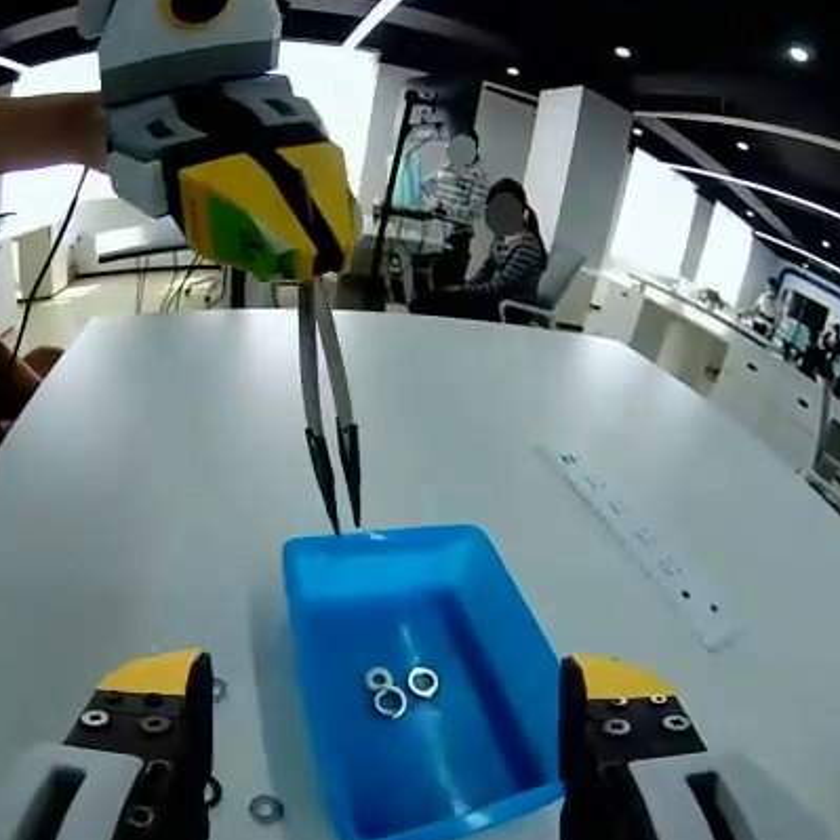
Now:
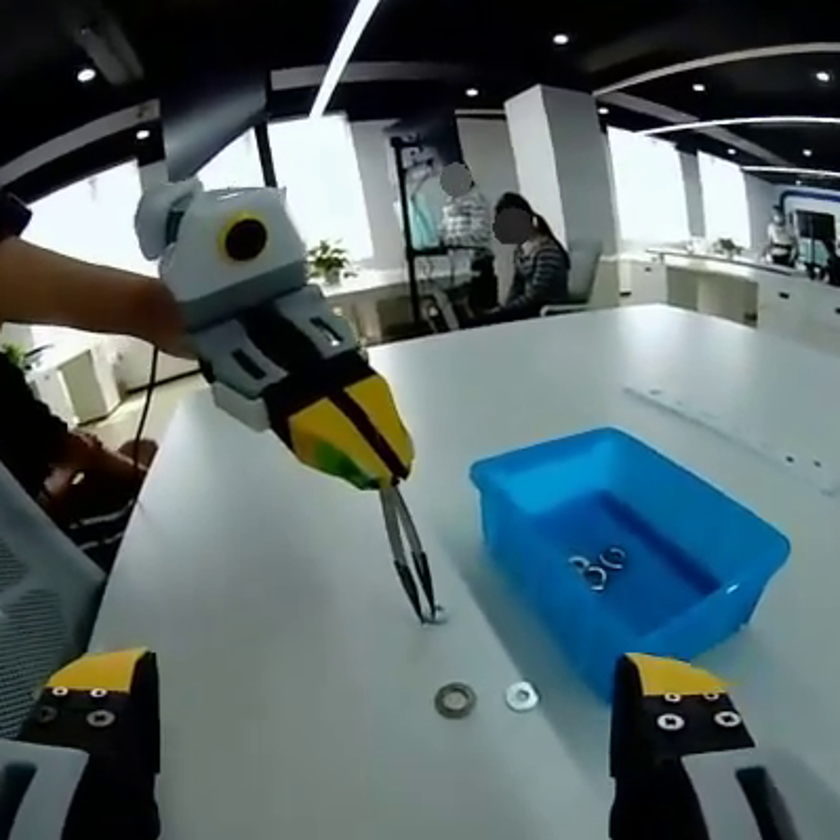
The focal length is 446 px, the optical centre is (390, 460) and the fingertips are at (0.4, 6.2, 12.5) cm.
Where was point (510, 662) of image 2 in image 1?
[266, 765]
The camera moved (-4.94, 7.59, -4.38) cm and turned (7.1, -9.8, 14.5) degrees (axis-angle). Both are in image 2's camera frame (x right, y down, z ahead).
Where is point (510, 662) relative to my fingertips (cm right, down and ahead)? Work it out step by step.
In image 1: (266, 765)
Lens distortion: too large to triangulate
Estimated depth: about 19.8 cm
Right of the camera: about 5.9 cm
Down from the camera: about 9.9 cm
From the fingertips = (right, down, depth) - fingertips = (5.9, 9.9, 19.8) - (0.4, 6.2, 12.5) = (5.5, 3.7, 7.3) cm
Between the fingers? no
